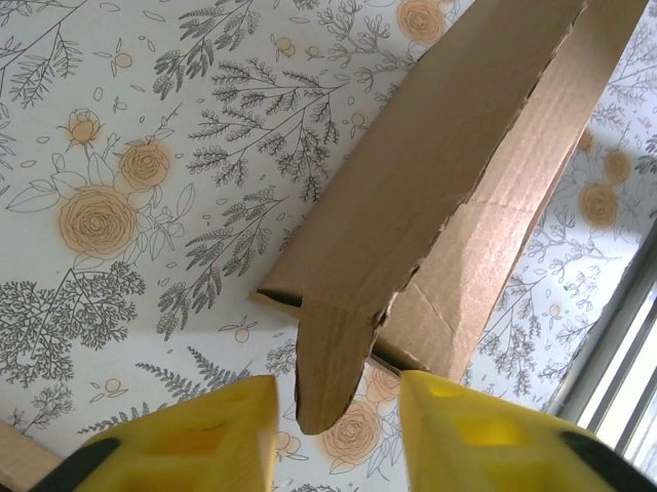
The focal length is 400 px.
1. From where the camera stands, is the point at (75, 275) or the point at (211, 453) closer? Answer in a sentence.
Of the two, the point at (75, 275) and the point at (211, 453), the one nearest the camera is the point at (211, 453).
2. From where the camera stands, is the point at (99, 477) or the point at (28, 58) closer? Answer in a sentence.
Of the two, the point at (99, 477) and the point at (28, 58), the one nearest the camera is the point at (99, 477).
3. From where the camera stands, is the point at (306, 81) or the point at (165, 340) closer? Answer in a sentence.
Of the two, the point at (306, 81) and the point at (165, 340), the one nearest the camera is the point at (165, 340).
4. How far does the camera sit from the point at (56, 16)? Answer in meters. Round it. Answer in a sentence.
The distance between the lens and the point at (56, 16) is 0.23 m.
